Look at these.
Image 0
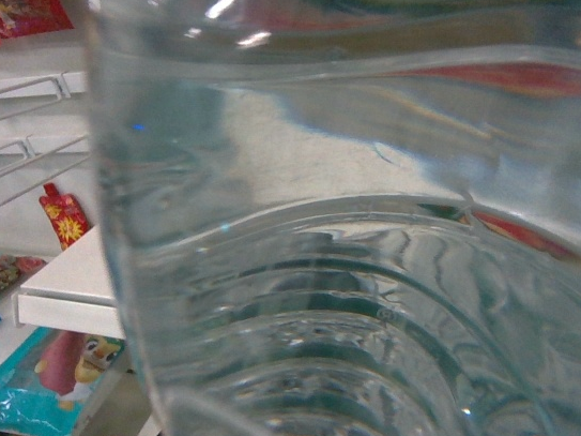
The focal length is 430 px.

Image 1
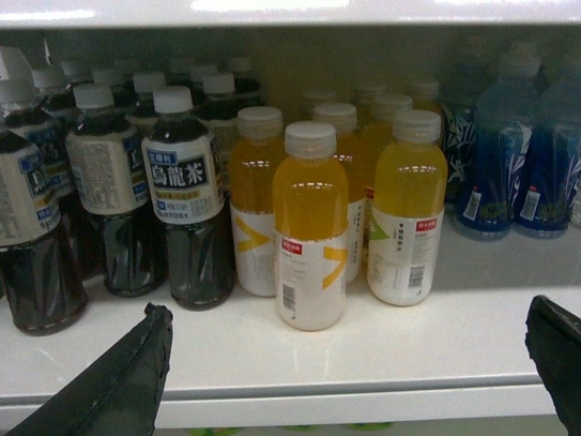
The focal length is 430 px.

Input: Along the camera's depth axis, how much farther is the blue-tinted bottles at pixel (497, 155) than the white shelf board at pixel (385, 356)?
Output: about 0.11 metres
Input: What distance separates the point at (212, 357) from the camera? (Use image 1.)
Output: about 0.37 metres
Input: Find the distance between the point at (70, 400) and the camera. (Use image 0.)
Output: about 0.56 metres
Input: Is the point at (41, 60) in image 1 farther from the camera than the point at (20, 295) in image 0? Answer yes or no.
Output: yes
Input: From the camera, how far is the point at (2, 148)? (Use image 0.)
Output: about 0.71 metres
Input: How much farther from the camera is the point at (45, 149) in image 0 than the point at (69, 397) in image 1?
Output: 0.67 metres
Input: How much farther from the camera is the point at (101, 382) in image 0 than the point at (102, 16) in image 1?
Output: 0.39 metres
